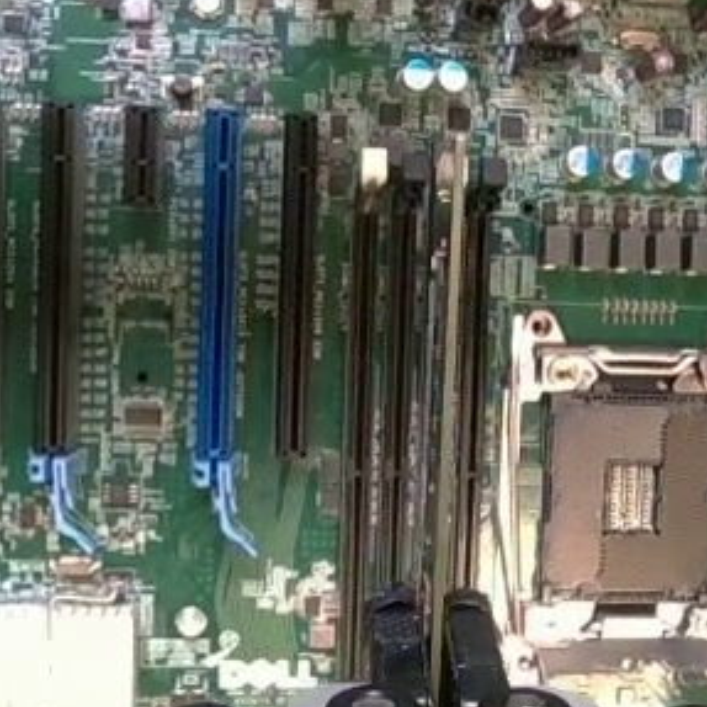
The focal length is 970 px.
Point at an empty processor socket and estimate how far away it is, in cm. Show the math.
Position in the image: (629, 496)
Endpoints: (624, 600), (636, 396)
Apparent size = sqrt((636 - 624)^2 + (600 - 396)^2) = 204 px
Real size: about 5.7 cm
Depth = focal length * real size / apparent size = 970 * 5.7 / 204 = 27.1 cm
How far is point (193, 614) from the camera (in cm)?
26.1
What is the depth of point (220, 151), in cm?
24.9
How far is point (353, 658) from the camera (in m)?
0.26
